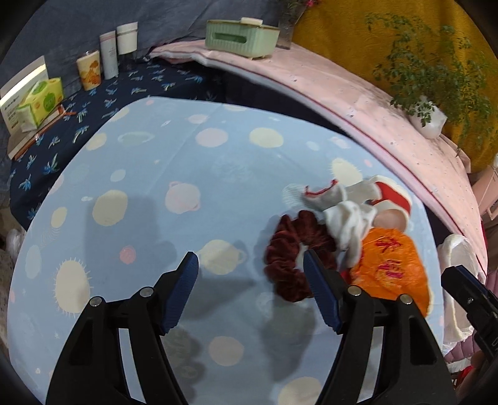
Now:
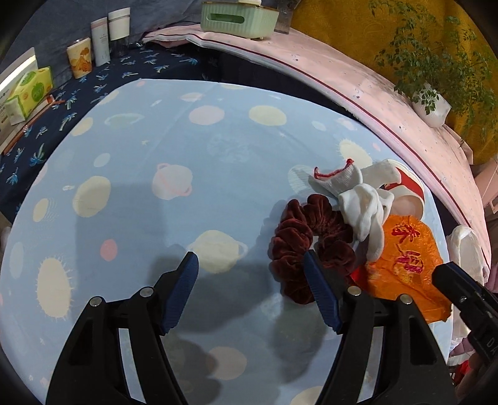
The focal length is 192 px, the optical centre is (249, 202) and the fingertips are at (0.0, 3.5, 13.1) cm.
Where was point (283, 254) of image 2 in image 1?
[274, 259]
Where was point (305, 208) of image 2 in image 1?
[295, 222]
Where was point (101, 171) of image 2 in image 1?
[118, 185]
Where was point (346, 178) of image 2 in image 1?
[331, 196]
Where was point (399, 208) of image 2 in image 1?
[385, 221]
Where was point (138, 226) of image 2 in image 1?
[153, 236]
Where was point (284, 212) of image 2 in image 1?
[278, 225]
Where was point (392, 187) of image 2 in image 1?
[378, 201]
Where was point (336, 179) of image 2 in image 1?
[323, 197]
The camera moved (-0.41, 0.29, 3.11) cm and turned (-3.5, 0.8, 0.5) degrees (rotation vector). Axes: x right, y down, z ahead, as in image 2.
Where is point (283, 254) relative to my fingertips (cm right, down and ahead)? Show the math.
In image 1: (274, 259)
Lens distortion: small
With the camera's turn undone = (274, 259) rotated by (3.5, -0.8, -0.5) degrees = (271, 246)
Parallax in x = 271 - 283 = -12 px
Pixels from centre = 271 - 249 = 22 px
Depth = (focal length * move right - pixels from centre * move ahead) / parallax = (192 * (-0.41) - 22 * 3.11) / (-12) = (-78.72 - 68.42) / (-12) = -147.14 / (-12) = 12.3 cm
Right of the camera = (x - centre x) * depth / focal length = (283 - 249) * 12.3 / 192 = 2.2 cm
Down from the camera = (y - centre y) * depth / focal length = (254 - 202) * 12.3 / 192 = 3.3 cm
From the fingertips = (right, down, depth) - fingertips = (2.2, 3.3, 12.3) - (0.0, 3.5, 13.1) = (2.2, -0.2, -0.8) cm
Between the fingers? maybe
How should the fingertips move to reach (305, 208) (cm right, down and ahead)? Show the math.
In image 1: (295, 222)
Lens distortion: too large to triangulate
Estimated depth ≈ 15.1 cm
Right of the camera = (x - centre x) * depth / focal length = (305 - 249) * 15.1 / 192 = 4.4 cm
Down from the camera = (y - centre y) * depth / focal length = (208 - 202) * 15.1 / 192 = 0.5 cm
From the fingertips = (right, down, depth) - fingertips = (4.4, 0.5, 15.1) - (0.0, 3.5, 13.1) = (4.4, -3.0, 2.0) cm
Between the fingers? no
